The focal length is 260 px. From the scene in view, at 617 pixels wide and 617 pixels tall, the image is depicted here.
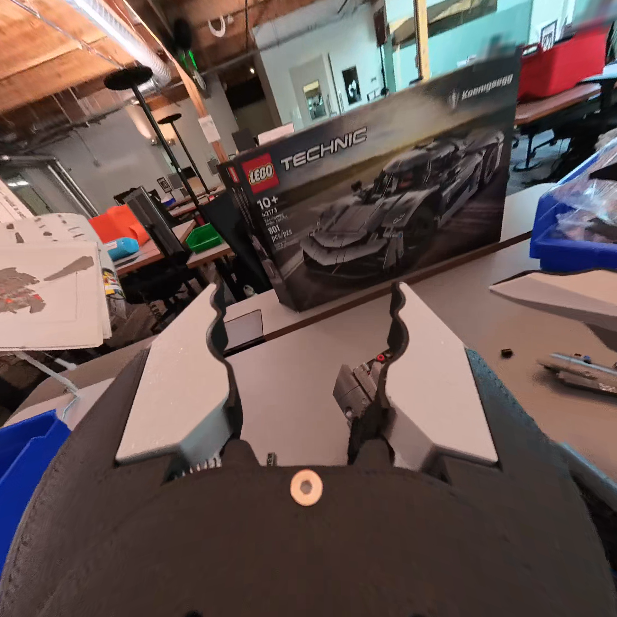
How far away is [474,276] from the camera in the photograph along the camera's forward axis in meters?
0.405

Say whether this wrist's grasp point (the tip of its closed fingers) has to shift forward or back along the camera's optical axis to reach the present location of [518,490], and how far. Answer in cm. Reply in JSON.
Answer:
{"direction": "back", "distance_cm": 9.9}

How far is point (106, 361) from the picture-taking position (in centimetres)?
56.2

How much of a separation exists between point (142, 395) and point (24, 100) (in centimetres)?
780.5

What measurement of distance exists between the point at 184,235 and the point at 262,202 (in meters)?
1.645

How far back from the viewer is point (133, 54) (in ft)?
11.854

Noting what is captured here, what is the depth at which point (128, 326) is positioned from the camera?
287.8cm

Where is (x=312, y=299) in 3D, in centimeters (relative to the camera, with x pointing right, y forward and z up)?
(0.7, 46.4, 1.6)

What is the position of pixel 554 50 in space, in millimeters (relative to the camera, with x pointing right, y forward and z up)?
(1562, 1646, 1637)

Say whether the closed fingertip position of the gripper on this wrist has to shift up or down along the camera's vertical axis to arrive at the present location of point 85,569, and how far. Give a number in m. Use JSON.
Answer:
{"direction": "down", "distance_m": 0.056}

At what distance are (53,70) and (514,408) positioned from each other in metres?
7.603

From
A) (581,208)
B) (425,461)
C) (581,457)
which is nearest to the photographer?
(425,461)

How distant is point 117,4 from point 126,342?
416.2 cm

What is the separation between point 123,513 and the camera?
0.161ft

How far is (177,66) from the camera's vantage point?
395.3cm

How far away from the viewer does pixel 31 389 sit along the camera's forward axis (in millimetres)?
2312

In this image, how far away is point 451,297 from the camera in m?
0.384

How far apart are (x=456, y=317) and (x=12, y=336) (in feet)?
1.890

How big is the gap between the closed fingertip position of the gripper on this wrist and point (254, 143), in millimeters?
4581

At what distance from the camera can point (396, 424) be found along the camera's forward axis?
0.220 ft

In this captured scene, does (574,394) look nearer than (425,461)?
No

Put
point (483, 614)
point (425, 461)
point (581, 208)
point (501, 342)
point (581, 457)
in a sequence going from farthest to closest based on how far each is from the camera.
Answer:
point (581, 208), point (501, 342), point (581, 457), point (425, 461), point (483, 614)

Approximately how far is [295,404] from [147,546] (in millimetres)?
288

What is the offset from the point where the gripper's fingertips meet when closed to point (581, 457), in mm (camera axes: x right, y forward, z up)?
(173, 13, -110)

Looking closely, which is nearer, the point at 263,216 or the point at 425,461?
the point at 425,461

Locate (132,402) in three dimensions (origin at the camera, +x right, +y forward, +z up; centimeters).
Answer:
(-4.7, 6.9, -2.5)

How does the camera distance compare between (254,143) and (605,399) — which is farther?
(254,143)
